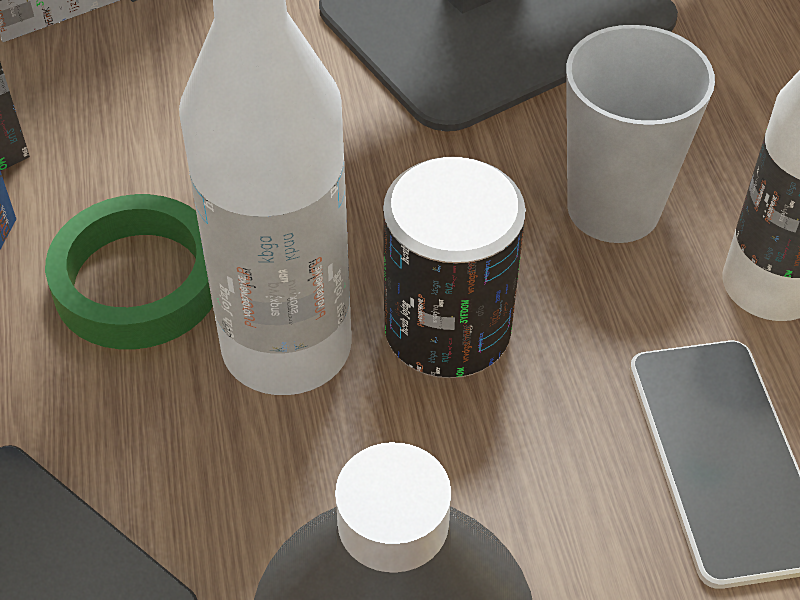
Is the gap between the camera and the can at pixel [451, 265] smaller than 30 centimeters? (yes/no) No.
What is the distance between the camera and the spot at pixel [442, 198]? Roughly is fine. 67 centimeters.
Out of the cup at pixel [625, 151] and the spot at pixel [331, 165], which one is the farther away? The cup at pixel [625, 151].
